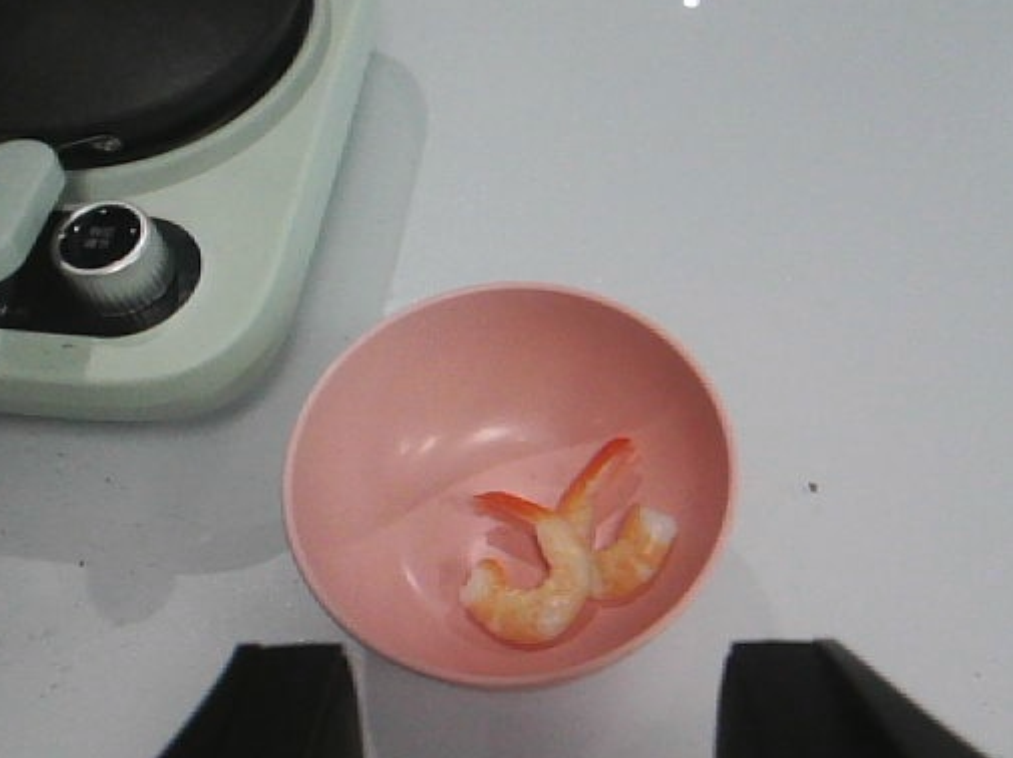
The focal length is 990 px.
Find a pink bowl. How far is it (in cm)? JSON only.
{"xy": [488, 388], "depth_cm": 34.4}
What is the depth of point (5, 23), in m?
0.407
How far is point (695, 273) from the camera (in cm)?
40.0
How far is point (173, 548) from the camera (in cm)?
35.1
